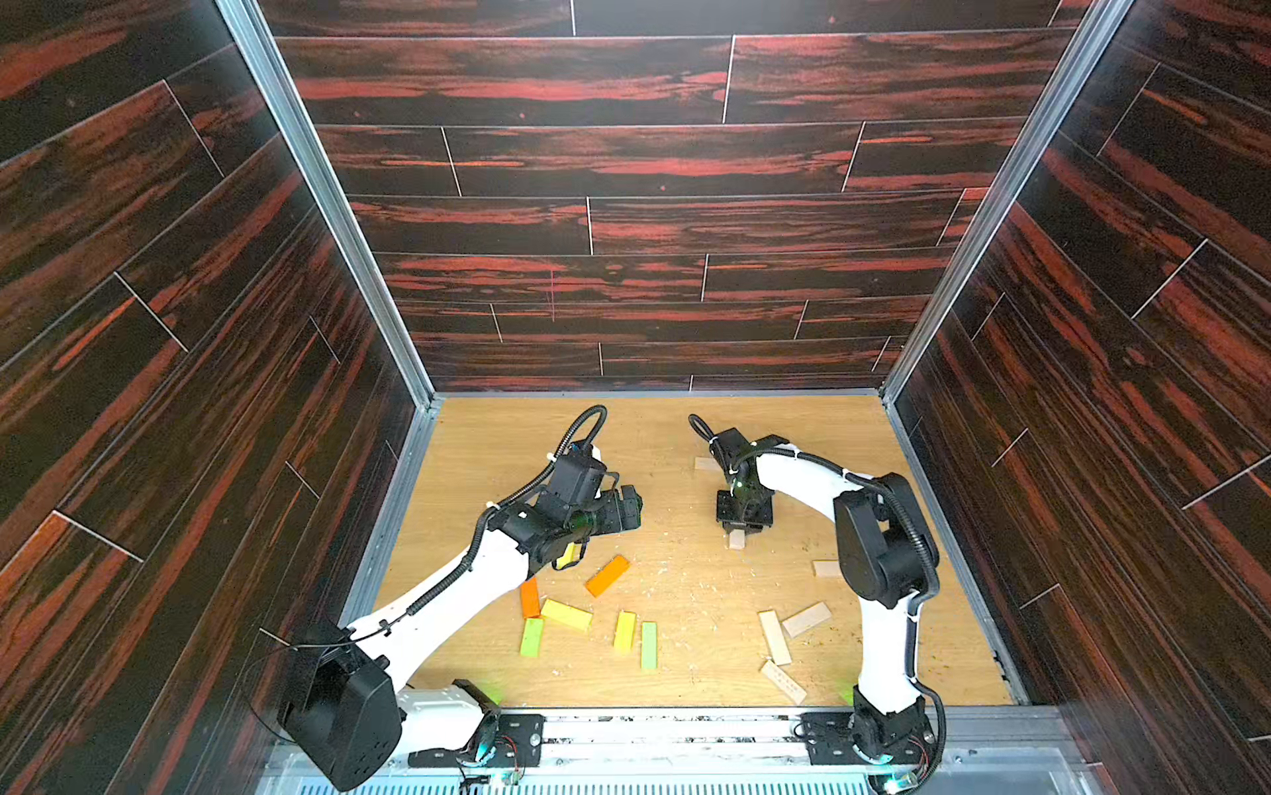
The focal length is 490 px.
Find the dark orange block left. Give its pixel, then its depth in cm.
(530, 595), 89.2 cm
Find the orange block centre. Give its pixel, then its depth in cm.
(606, 573), 92.6 cm
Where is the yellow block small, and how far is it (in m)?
(625, 629), 0.848 m
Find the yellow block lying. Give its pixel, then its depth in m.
(562, 613), 0.874 m
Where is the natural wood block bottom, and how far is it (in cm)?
(772, 670), 80.5 cm
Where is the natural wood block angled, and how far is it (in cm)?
(802, 619), 86.3 cm
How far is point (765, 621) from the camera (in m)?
0.855
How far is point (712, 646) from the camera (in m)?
0.845
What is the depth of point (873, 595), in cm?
55.2
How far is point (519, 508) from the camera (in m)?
0.591
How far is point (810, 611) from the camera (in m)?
0.870
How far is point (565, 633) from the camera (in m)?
0.854
